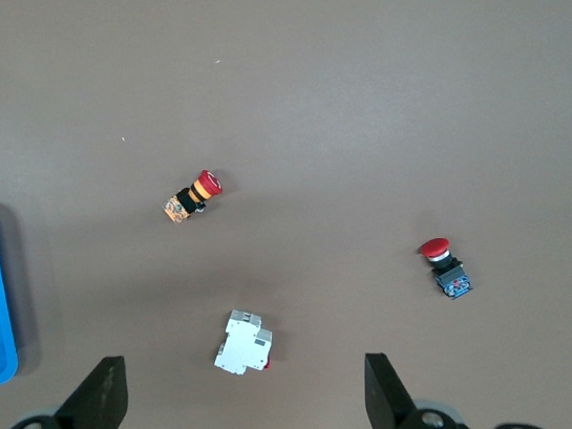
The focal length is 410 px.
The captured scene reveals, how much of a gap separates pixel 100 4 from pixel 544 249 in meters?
0.685

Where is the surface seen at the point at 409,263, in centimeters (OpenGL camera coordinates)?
(17.2, -6.9, -57.2)

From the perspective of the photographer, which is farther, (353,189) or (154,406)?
(154,406)

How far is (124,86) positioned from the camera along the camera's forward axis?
54.0cm

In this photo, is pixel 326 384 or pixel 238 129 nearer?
pixel 238 129

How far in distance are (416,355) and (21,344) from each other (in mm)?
587

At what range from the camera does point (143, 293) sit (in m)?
0.581

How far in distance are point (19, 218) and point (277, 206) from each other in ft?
1.221

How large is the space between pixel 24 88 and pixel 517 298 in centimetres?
74.5

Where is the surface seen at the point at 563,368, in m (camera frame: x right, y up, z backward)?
(0.397, -0.221, -0.591)

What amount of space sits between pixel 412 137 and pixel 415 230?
125 mm

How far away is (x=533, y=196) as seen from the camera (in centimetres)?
55.7

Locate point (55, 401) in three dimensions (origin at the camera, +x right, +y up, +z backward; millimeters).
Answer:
(-355, -287, -606)

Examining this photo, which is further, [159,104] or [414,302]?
[414,302]

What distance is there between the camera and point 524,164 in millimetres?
551

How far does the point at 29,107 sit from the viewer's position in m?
0.545

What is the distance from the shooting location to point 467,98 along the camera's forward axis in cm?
53.9

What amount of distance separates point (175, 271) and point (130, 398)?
215 millimetres

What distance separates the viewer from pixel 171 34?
530 millimetres

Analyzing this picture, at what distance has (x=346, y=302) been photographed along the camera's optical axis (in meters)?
0.580

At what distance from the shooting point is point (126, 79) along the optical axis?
1.767ft
